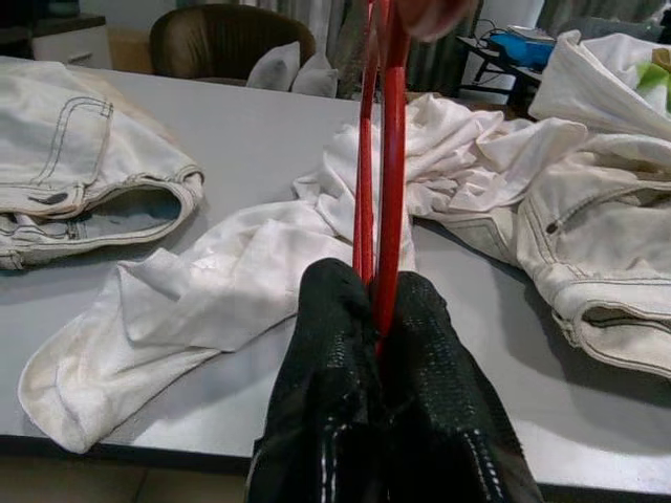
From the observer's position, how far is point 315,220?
0.321 m

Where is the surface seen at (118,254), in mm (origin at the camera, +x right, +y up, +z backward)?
(-154, -5, -307)

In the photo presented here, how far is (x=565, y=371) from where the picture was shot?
0.265m

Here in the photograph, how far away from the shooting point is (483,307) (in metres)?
0.311

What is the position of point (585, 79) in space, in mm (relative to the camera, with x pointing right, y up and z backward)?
(228, 152, -385)

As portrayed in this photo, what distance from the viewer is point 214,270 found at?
24.1 cm

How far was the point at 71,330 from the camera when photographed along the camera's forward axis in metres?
0.223

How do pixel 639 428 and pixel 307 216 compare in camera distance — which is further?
pixel 307 216

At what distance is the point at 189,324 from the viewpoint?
217 mm

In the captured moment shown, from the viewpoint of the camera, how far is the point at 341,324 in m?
0.068

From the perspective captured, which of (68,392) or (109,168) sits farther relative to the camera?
(109,168)

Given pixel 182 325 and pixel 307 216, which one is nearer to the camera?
pixel 182 325

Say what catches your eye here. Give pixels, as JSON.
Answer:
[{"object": "red wire", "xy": [389, 179]}]

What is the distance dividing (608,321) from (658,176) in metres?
0.149

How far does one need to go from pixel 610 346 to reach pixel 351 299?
0.222m

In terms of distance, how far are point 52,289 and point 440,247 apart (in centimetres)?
29.3

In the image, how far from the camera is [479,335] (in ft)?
0.929

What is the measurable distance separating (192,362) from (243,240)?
3.94 inches
